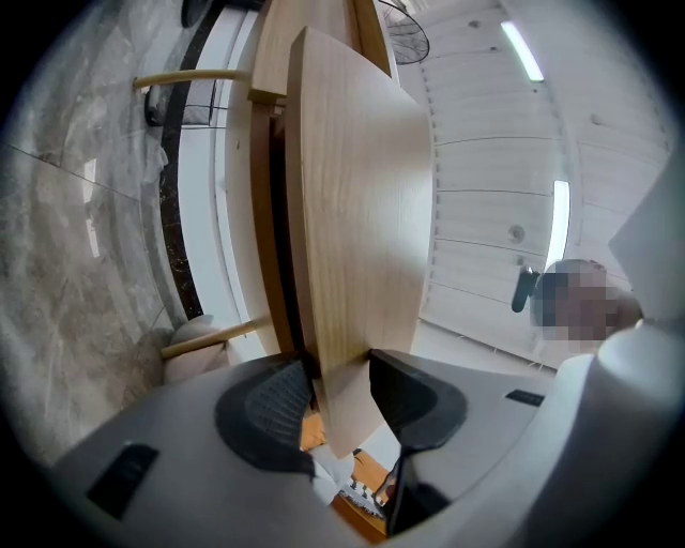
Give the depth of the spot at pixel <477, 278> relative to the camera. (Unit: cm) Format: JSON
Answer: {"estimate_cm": 192.2}
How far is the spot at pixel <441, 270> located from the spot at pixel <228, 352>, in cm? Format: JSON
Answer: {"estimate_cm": 275.3}
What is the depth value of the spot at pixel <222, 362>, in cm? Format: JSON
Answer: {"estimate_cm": 34.6}
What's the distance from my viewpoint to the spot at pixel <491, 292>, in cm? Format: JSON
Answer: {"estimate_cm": 179.6}
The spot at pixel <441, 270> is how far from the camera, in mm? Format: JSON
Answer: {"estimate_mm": 2339}
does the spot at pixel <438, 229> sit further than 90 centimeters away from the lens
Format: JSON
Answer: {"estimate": true}
